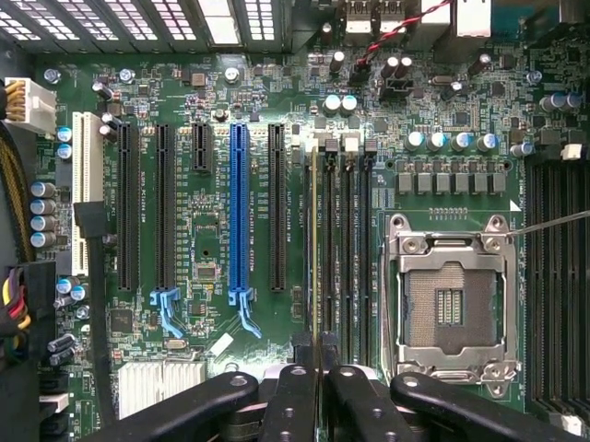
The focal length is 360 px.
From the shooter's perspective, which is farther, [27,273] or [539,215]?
[539,215]

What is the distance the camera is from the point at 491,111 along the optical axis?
205 mm

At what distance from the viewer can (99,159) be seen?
0.648ft

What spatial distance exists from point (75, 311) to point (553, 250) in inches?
10.59

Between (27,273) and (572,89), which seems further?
(572,89)

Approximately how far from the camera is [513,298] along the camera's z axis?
0.663 feet

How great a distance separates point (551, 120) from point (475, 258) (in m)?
0.092

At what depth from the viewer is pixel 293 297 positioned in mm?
202

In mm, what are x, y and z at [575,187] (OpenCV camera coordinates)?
(157, -21, 200)

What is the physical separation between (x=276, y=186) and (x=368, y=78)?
0.079 m

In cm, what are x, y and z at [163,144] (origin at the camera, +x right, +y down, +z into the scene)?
(-7.0, -4.4, 19.5)

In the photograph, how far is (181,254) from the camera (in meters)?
0.203

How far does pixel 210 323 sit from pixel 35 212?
4.43 inches

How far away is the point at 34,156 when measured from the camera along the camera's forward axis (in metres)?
0.200

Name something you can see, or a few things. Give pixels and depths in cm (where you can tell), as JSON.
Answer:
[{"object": "empty processor socket", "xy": [449, 303], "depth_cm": 20.1}, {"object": "ram", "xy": [315, 239]}]

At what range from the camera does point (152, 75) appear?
203 mm

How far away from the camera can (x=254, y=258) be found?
20.2 centimetres
